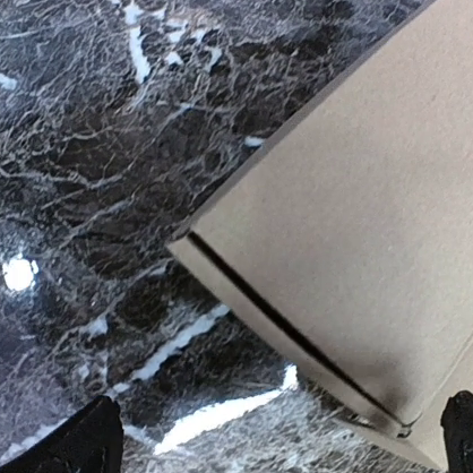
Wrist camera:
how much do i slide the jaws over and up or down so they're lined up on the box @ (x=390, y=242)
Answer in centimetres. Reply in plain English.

Approximately 3 centimeters to the right and 4 centimeters up.

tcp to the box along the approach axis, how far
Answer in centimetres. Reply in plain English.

About 3 centimeters along the axis.

